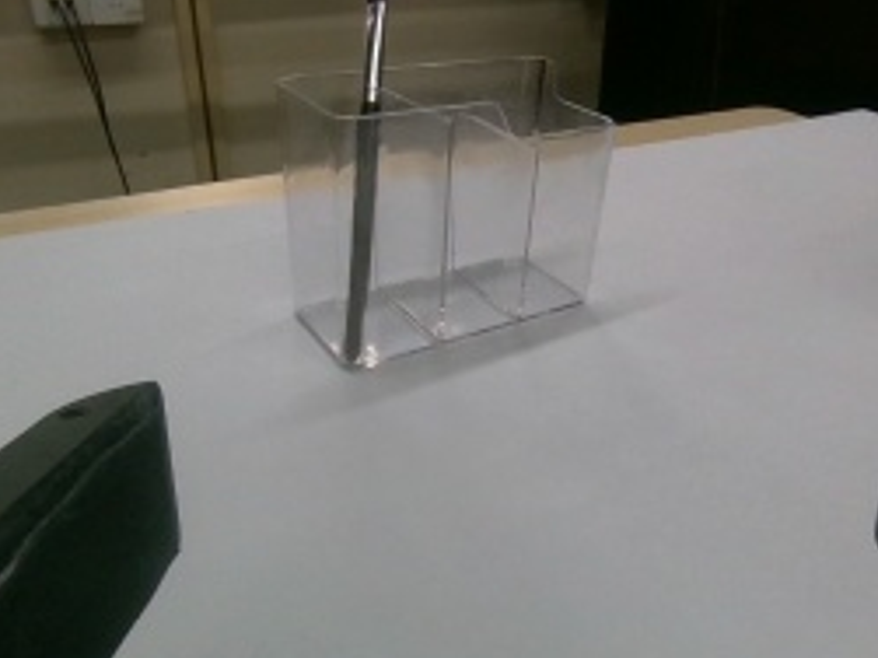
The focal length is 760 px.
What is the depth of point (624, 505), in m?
0.245
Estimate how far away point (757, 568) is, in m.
0.225
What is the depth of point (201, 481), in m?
0.245
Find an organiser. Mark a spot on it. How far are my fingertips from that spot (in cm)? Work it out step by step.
Where the fingertips would meet: at (521, 404), depth ≈ 11.2 cm
Organiser: at (498, 187), depth ≈ 29.2 cm
Forward = object depth − fingertip depth = 29.2 − 11.2 = 18.0 cm
Right of the fingertips ≈ 0.8 cm
Down from the fingertips ≈ -7.3 cm
Distance = √(forward² + right² + down²) = √(18.0² + 0.8² + (-7.3)²) = 19.4 cm
